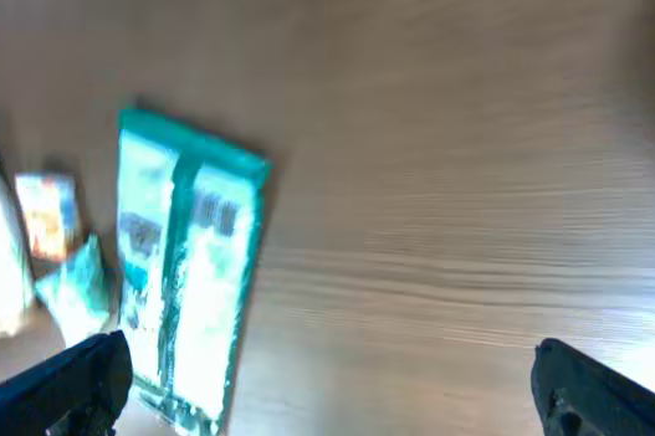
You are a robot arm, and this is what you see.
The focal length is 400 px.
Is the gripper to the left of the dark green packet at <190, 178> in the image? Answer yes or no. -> no
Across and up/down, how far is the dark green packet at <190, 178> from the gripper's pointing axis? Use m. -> left 0.096 m / down 0.028 m
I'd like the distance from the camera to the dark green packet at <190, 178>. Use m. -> about 0.292 m
